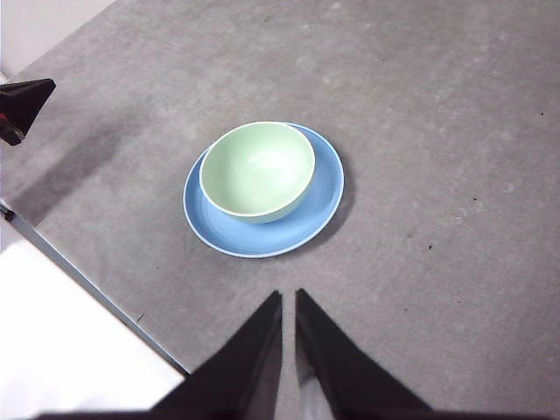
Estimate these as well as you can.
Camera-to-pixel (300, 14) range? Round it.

69 centimetres

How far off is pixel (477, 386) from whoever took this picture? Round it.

36 centimetres

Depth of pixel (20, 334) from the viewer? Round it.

45 centimetres

